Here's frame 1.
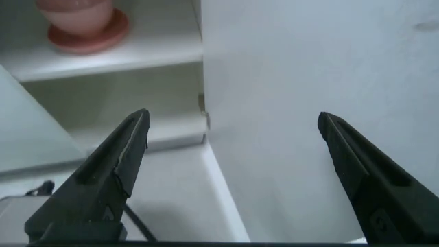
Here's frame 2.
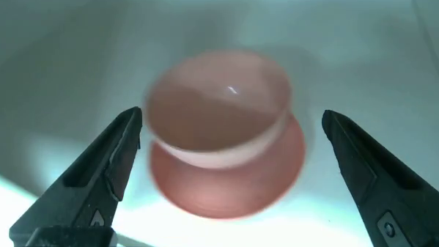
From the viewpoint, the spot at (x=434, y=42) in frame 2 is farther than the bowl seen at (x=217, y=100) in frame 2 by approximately 2.0 inches.
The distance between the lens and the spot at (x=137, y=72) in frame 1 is 30.0 inches.
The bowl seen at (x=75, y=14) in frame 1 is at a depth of 16.6 inches.
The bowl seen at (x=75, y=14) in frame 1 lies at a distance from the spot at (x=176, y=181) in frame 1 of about 20.0 inches.
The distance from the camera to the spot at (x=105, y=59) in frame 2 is 17.6 inches.
